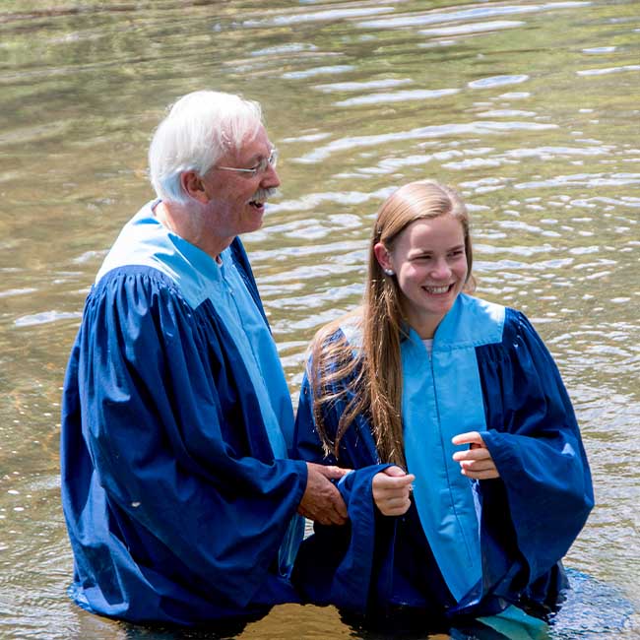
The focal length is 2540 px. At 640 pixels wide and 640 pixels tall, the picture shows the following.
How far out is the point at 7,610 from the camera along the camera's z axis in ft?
31.8

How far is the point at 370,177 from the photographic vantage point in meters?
20.7

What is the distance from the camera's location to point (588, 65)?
26703mm

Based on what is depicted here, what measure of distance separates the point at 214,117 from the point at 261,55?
22.7 meters

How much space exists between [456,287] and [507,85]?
17.6m

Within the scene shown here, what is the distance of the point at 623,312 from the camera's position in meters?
15.1

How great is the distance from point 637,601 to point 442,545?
52.8 inches

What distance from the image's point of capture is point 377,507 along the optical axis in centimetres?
831

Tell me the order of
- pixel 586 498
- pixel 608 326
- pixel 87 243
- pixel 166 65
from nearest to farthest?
pixel 586 498
pixel 608 326
pixel 87 243
pixel 166 65

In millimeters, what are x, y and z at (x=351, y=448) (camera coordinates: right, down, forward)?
(107, 442, 8734)

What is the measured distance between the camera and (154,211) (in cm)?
912

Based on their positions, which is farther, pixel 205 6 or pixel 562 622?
pixel 205 6

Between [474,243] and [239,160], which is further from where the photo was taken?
[474,243]

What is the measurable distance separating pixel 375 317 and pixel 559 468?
86 cm

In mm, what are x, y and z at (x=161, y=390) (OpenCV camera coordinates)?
(-505, 225, 8125)

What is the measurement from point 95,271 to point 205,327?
940cm

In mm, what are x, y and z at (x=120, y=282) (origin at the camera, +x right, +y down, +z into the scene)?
(-659, -125, 8398)

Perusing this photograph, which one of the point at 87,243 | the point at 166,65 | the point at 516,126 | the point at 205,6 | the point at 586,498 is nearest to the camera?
the point at 586,498

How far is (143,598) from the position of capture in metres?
8.44

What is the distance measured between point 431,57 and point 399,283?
67.7 feet

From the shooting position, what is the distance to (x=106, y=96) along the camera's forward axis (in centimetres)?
2812

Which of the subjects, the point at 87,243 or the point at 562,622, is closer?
the point at 562,622

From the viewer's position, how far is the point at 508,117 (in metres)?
23.5
